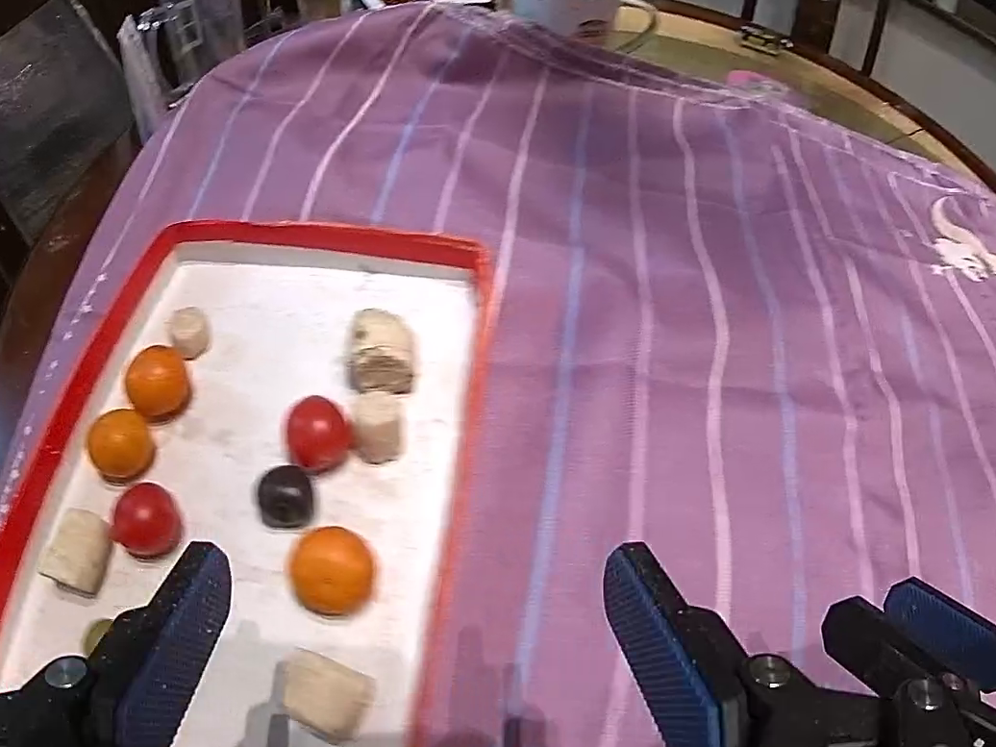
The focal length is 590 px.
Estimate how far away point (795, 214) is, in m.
0.36
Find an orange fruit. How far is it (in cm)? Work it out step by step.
Location: (333, 561)
Opposite edges: (288, 571), (374, 571)
Size in the image = 374 - 288 = 86 px
Real size ≈ 3.3 cm
Distance = focal length × real size / size in the image = 590 × 3.3 / 86 = 22.6 cm
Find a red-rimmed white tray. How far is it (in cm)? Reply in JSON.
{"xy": [279, 293], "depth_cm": 33.5}
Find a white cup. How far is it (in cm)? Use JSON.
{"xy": [578, 2], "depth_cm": 40.4}
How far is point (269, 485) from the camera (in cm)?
24.2
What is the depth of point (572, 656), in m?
0.22
